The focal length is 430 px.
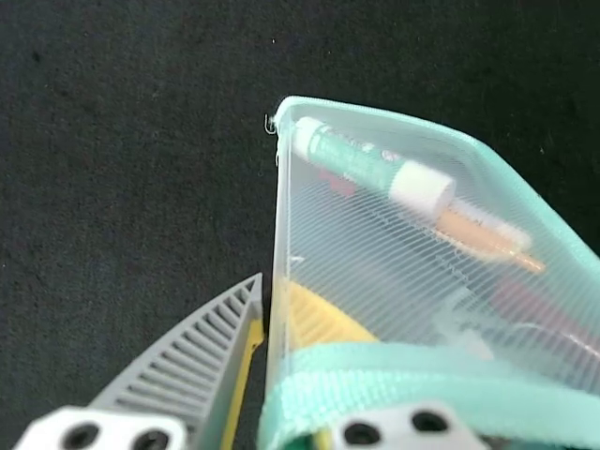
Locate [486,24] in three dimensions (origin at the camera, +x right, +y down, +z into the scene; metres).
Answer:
(0.107, -0.106, 0.233)

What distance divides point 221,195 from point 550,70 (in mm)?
197

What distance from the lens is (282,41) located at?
0.765 feet

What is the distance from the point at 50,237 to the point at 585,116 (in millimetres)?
314

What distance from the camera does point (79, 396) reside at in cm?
26.2

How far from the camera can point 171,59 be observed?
0.23 m

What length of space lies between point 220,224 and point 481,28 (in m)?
0.18

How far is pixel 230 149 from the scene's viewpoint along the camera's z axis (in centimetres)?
24.2

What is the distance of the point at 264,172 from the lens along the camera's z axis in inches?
9.62

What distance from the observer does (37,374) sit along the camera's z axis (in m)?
0.26

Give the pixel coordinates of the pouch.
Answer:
[395, 272]

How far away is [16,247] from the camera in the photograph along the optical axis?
24.8cm

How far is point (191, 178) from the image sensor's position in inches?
9.60

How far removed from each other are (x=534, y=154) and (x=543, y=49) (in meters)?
0.06

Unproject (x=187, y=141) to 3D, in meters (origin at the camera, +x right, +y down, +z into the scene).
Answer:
(-0.057, -0.044, 0.240)
